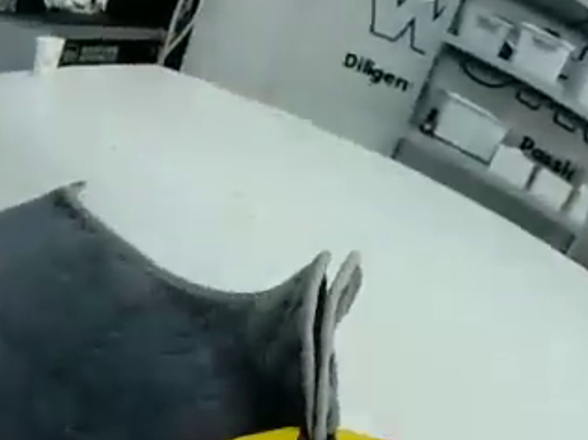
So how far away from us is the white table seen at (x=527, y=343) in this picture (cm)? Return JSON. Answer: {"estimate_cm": 39.8}
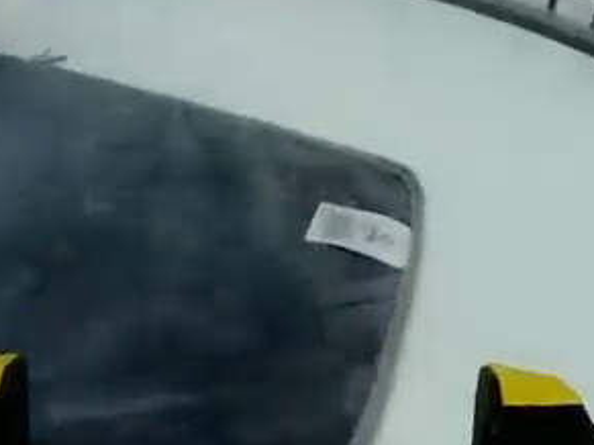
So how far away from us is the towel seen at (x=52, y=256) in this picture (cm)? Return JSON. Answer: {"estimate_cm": 17.8}
